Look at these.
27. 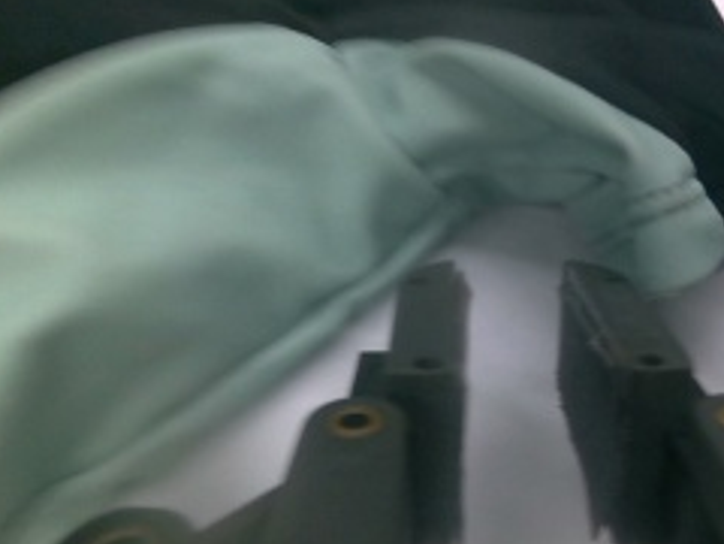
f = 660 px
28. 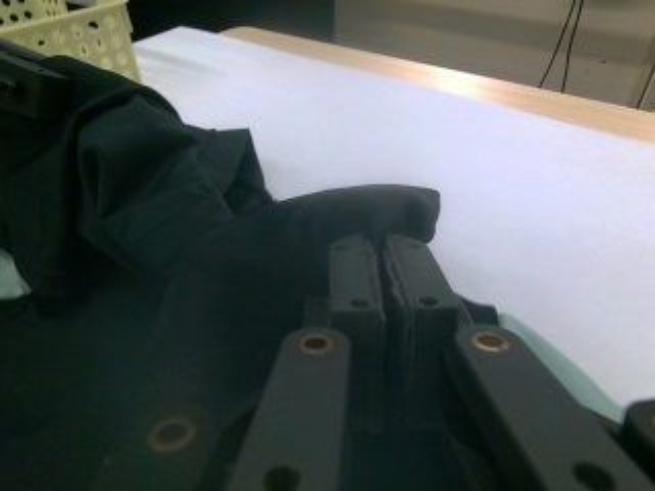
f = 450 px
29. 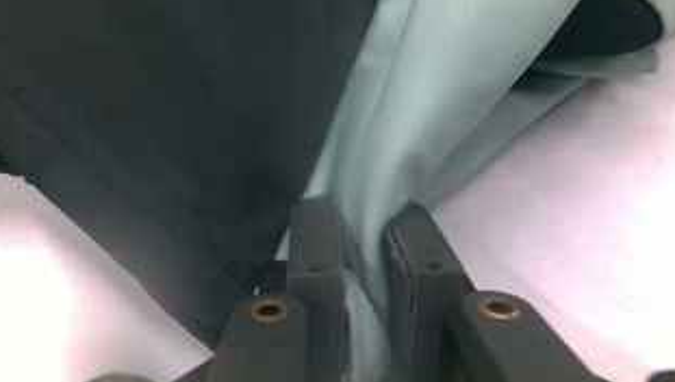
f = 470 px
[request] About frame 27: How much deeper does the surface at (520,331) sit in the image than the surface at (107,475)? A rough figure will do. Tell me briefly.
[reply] Approximately 0.03 m.
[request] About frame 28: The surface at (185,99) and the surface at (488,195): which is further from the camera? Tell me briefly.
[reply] The surface at (185,99) is more distant.
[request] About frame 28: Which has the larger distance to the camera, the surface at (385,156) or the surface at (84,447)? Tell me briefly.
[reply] The surface at (385,156) is farther.
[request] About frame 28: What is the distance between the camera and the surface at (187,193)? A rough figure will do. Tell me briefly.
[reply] Close to 0.20 m.
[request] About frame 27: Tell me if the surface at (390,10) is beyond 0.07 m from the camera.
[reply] yes
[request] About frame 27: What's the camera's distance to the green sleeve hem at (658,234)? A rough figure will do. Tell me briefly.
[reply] Around 0.09 m.
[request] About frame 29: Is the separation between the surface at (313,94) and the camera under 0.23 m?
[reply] yes
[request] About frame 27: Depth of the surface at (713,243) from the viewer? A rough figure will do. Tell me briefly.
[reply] About 0.09 m.
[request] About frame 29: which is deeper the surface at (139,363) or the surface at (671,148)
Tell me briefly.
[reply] I think the surface at (671,148).
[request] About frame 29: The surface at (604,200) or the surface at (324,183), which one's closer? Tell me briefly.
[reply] The surface at (324,183) is closer.
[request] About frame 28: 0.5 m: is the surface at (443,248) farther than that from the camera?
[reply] no
